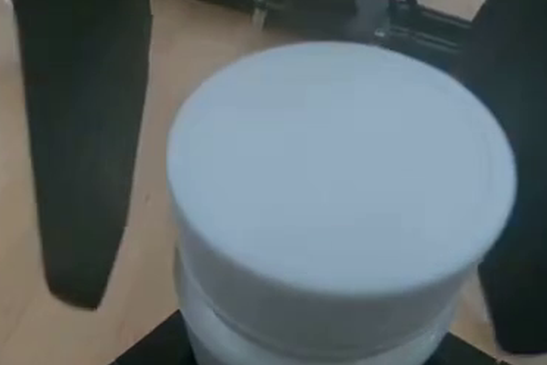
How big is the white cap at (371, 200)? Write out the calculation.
Real size ≈ 3.5 cm
Edge pixels: (172, 200), (512, 200)
Size in pixels = 512 - 172 = 340 px
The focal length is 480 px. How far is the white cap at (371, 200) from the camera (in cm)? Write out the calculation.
Distance = focal length × real size / size in pixels = 480 × 3.5 / 340 = 4.9 cm
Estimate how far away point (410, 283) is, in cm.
4.5
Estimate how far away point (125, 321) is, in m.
0.251
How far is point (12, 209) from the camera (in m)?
0.277
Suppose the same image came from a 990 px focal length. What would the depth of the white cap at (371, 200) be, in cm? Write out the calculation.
Distance = focal length × real size / size in pixels = 990 × 3.5 / 340 = 10.2 cm
